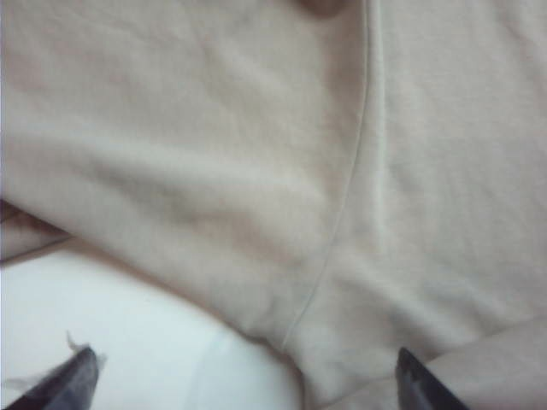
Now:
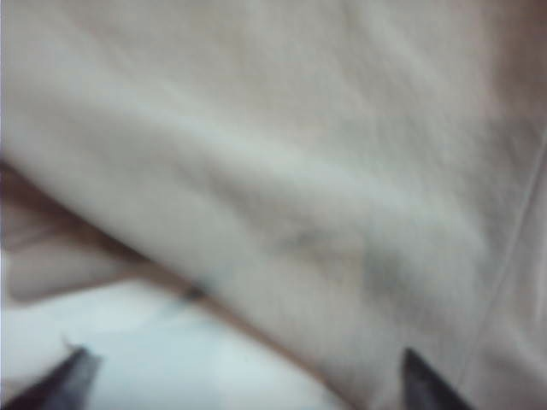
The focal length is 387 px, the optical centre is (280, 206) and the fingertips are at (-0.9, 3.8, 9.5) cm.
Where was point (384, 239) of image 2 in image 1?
[237, 201]
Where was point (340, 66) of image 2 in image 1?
[204, 87]
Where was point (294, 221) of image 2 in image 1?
[165, 195]
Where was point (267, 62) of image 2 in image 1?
[147, 92]
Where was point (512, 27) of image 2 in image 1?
[338, 42]
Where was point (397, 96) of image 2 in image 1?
[251, 103]
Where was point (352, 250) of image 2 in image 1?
[213, 212]
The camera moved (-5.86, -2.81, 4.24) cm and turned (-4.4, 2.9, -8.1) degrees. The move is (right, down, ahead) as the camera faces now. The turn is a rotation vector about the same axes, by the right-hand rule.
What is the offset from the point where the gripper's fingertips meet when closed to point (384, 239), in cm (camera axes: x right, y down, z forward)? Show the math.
Match in image 1: (237, 201)
Lens distortion: small
Corrected for the turn = (237, 201) rotated by (4.4, -2.9, 8.1) degrees = (220, 164)
Parallax in x = 220 - 384 = -164 px
Pixels from centre = 220 - 280 = -60 px
Depth = (focal length × move right - pixels from centre × move ahead) / parallax = (387 × (-5.86) - (-60) × 4.24) / (-164) = (-2267.82 - (-254.4)) / (-164) = -2013.42 / (-164) = 12.3 cm
Right of the camera = (x - centre x) × depth / focal length = (384 - 280) × 12.3 / 387 = 3.3 cm
Down from the camera = (y - centre y) × depth / focal length = (239 - 206) × 12.3 / 387 = 1.0 cm
Offset = (right, down, depth) - fingertips = (3.3, 1.0, 12.3) - (-0.9, 3.8, 9.5) = (4.2, -2.8, 2.8) cm
Between the fingers? no
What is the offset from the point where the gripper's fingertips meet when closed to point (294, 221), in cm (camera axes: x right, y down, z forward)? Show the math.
Match in image 1: (165, 195)
Lens distortion: small
Corrected for the turn = (165, 195) rotated by (4.4, -2.9, 8.1) degrees = (147, 147)
Parallax in x = 147 - 294 = -147 px
Pixels from centre = 147 - 280 = -133 px
Depth = (focal length × move right - pixels from centre × move ahead) / parallax = (387 × (-5.86) - (-133) × 4.24) / (-147) = (-2267.82 - (-563.92)) / (-147) = -1703.9 / (-147) = 11.6 cm
Right of the camera = (x - centre x) × depth / focal length = (294 - 280) × 11.6 / 387 = 0.4 cm
Down from the camera = (y - centre y) × depth / focal length = (221 - 206) × 11.6 / 387 = 0.4 cm
Offset = (right, down, depth) - fingertips = (0.4, 0.4, 11.6) - (-0.9, 3.8, 9.5) = (1.3, -3.4, 2.1) cm
Between the fingers? no
